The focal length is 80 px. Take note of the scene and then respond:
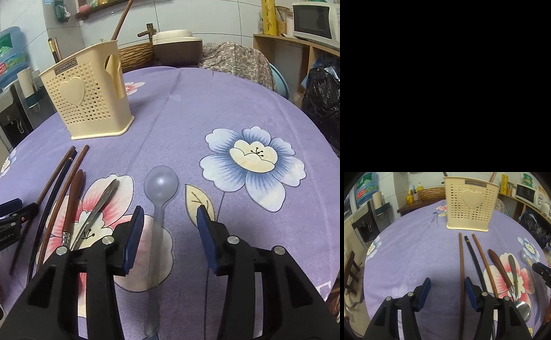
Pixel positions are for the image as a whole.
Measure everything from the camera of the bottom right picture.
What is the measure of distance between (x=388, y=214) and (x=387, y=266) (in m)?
0.881

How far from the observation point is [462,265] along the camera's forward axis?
0.471 feet

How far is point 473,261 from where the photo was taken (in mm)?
149

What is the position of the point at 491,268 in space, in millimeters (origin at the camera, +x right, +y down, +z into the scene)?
(84, 19, 137)

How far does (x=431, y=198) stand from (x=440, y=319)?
829 mm

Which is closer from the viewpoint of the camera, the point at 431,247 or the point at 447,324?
the point at 447,324

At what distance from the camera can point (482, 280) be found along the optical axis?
123mm

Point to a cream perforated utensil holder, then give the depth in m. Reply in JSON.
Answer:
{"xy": [471, 206], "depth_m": 0.162}

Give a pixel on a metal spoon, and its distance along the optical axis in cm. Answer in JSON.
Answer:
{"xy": [513, 270], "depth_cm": 12.6}

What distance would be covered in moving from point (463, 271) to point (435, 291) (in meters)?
0.059

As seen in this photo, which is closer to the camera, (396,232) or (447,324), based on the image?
(447,324)

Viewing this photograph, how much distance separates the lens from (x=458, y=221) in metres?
0.203

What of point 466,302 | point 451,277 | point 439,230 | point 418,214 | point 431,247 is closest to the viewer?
point 466,302

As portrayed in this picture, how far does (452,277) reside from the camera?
0.422ft

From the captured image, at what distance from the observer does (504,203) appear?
80.9 centimetres

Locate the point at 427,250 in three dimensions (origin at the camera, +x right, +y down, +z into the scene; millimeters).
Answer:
(-44, -18, 168)

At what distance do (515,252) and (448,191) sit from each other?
237 mm

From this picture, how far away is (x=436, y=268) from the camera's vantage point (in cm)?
14.0

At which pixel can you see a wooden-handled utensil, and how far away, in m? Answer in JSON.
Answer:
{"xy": [499, 266], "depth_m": 0.131}

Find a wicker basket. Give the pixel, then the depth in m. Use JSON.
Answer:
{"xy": [432, 194], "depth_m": 0.538}

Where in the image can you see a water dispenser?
[365, 223]

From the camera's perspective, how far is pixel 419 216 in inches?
11.99
